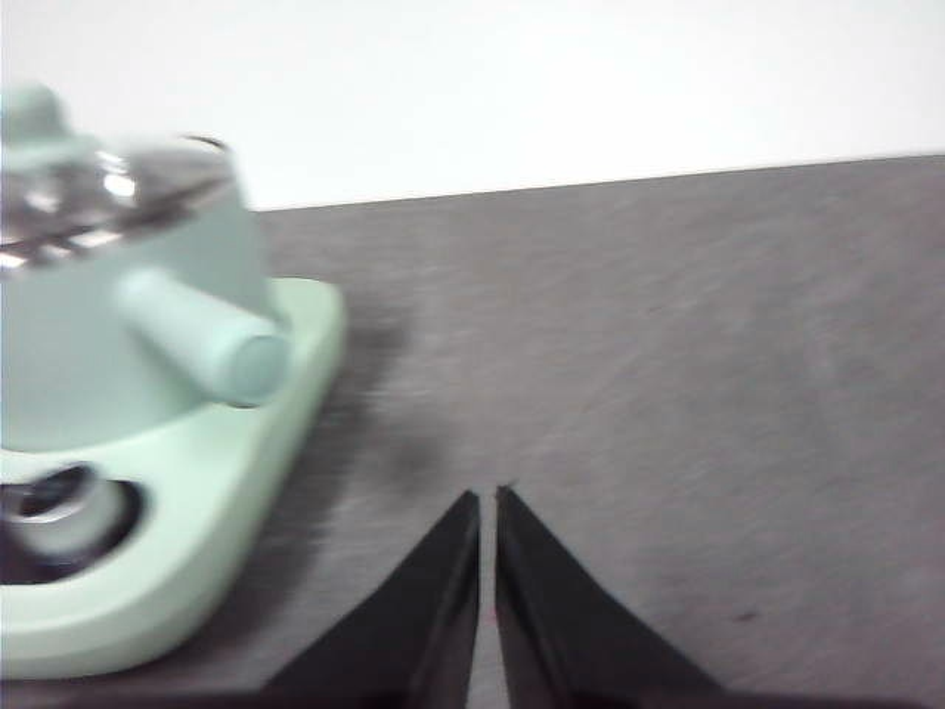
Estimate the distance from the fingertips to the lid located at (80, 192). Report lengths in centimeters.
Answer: 27.0
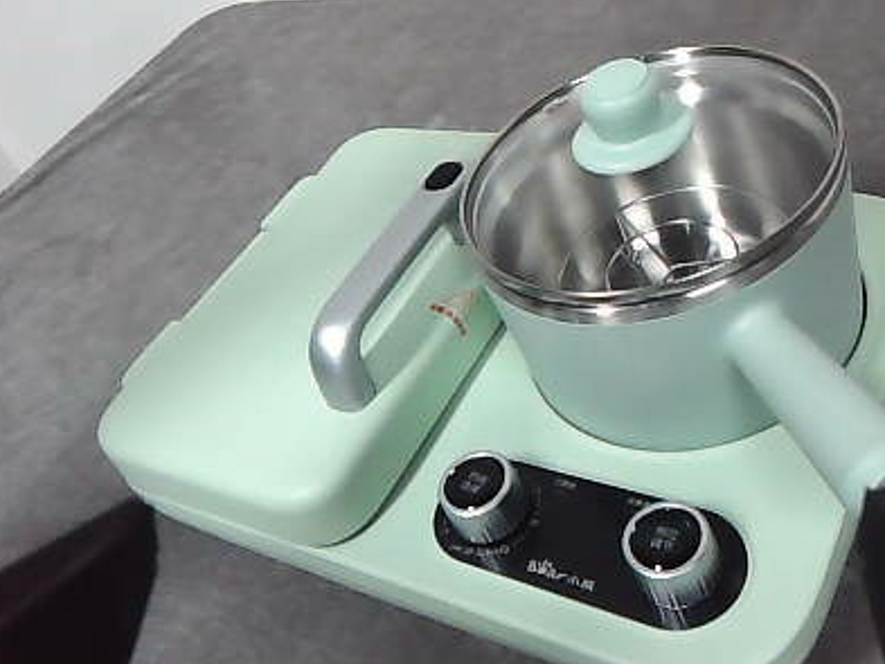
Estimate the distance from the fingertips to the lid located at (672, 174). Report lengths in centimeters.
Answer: 30.8
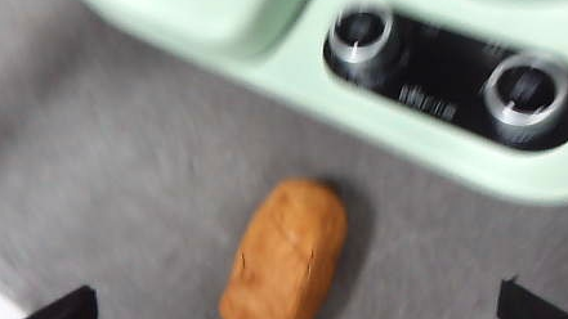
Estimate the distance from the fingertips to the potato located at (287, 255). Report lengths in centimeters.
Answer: 17.7
